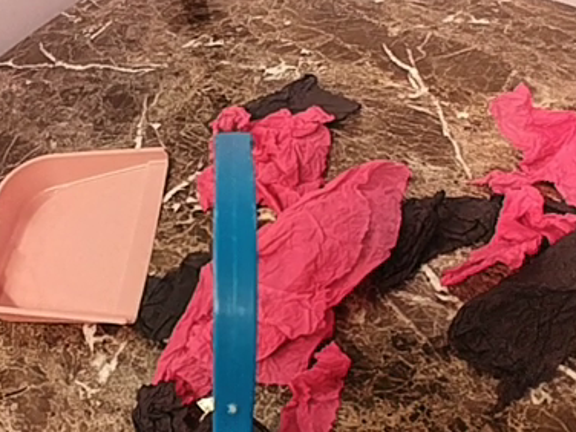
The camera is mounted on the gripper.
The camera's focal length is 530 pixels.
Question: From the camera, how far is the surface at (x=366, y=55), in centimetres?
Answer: 43

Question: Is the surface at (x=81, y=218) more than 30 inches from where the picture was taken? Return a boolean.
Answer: False

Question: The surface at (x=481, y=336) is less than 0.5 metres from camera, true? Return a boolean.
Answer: True

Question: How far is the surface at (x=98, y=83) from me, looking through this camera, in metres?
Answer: 0.48

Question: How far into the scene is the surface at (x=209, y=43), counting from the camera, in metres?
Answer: 0.49

